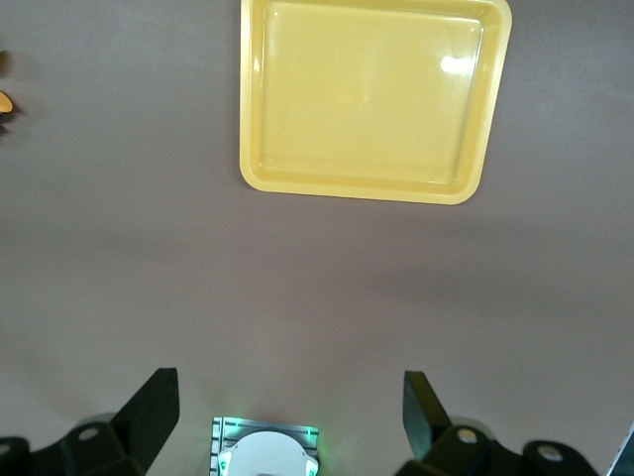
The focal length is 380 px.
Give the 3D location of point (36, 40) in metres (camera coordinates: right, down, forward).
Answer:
(-0.371, -0.261, 0.498)

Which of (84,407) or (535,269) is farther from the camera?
(84,407)

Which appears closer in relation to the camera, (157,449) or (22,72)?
(157,449)

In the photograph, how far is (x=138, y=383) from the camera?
67.5 centimetres

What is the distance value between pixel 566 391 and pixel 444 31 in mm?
638

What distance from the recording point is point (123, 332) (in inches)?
25.27

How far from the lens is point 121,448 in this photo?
0.351 feet

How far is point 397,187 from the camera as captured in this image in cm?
54.5

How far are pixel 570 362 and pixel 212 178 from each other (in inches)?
26.44

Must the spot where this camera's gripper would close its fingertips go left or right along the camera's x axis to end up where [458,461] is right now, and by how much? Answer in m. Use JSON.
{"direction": "right", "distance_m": 0.045}

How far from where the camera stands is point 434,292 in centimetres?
61.6

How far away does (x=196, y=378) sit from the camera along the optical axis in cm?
67.2

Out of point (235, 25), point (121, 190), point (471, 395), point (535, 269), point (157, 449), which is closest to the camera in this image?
point (157, 449)

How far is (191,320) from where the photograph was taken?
0.63m

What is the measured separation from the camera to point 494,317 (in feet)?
2.07

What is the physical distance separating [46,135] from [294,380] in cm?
54.0

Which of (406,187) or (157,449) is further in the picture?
(406,187)

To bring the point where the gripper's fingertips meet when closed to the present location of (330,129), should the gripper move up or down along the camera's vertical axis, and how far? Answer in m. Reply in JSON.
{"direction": "up", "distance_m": 0.213}

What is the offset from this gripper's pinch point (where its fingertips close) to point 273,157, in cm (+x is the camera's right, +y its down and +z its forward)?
(-5.4, -17.7, 38.4)

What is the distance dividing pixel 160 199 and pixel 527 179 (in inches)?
21.28

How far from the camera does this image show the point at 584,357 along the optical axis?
0.66 m

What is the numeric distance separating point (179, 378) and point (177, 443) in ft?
0.50

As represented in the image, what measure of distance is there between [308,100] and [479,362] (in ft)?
1.69

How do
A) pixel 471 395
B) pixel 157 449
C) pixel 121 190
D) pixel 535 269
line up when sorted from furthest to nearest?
pixel 471 395 → pixel 535 269 → pixel 121 190 → pixel 157 449

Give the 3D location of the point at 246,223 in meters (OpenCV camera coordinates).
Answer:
(-0.111, -0.024, 0.579)

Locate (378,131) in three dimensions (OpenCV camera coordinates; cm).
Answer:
(8.3, -15.1, 53.7)

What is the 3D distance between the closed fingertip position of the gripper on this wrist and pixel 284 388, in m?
0.56
